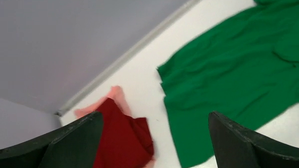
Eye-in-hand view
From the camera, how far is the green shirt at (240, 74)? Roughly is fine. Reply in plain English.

The green shirt at (240, 74) lies at roughly 52 centimetres from the camera.

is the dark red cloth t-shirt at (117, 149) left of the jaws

yes

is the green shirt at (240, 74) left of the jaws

no

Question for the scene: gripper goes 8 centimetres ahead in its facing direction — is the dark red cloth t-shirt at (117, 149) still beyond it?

yes

